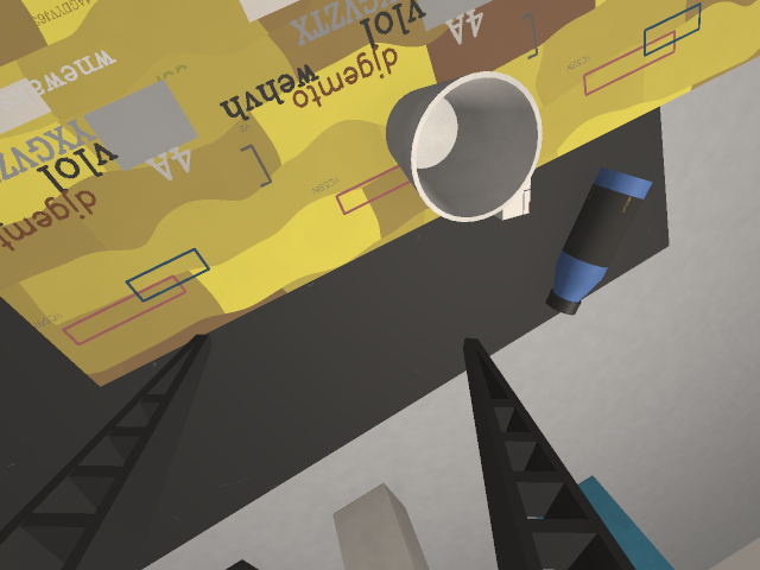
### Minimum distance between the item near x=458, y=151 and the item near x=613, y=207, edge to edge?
Roughly 0.13m

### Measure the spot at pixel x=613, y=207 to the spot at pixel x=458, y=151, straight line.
Roughly 0.15m

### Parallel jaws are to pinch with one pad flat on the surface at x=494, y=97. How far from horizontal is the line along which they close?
Roughly 9°

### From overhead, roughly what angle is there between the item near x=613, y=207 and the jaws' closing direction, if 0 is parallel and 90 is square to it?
Roughly 75°

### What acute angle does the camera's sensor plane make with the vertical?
Roughly 57°

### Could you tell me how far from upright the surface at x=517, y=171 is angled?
Roughly 9°

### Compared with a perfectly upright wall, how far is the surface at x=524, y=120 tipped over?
Roughly 9°

